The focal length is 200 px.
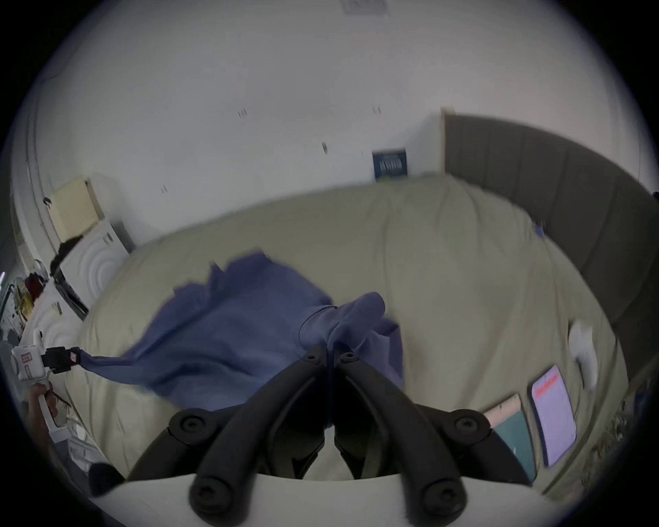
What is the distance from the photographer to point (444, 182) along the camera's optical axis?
63.6cm

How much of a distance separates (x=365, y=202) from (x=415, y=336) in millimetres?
482

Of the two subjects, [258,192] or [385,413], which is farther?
[258,192]

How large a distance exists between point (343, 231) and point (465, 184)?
0.52 m

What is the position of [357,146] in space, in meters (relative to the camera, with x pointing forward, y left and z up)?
(0.808, -0.133, 0.554)

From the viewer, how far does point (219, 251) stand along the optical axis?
569 mm

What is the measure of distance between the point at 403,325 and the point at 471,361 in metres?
0.12

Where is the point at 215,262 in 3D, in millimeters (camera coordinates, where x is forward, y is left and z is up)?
(519, 341, 5)

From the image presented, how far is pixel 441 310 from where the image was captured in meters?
0.27

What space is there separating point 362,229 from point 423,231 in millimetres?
153

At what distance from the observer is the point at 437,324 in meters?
0.26

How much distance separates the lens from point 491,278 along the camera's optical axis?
28.2 centimetres

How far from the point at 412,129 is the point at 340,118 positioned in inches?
13.90

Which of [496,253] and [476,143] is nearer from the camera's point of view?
[496,253]

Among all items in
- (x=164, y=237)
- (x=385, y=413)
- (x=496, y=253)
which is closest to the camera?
(x=385, y=413)

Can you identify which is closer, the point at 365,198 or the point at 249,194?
the point at 365,198

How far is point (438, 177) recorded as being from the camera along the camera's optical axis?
0.69m

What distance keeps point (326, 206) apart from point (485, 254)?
1.685 ft

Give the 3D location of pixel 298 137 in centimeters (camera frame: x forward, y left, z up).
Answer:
(76.8, 14.3, 58.4)

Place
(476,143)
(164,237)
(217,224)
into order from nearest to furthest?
(476,143), (217,224), (164,237)

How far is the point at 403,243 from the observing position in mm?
414

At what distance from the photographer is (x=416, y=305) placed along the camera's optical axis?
0.958 ft

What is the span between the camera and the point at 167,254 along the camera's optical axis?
0.68m
